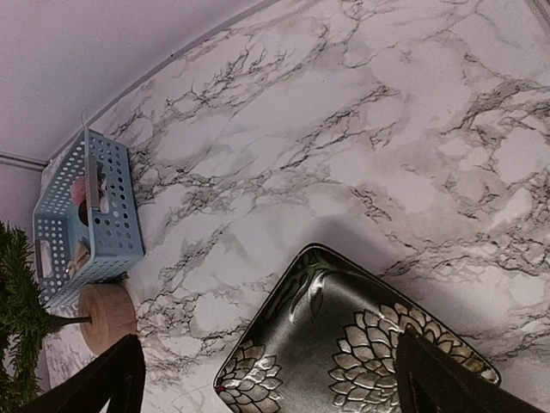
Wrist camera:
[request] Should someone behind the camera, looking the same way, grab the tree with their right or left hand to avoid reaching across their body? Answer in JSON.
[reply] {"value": "left"}
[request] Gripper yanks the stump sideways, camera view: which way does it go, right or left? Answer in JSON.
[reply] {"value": "right"}
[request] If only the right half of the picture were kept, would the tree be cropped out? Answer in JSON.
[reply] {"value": "yes"}
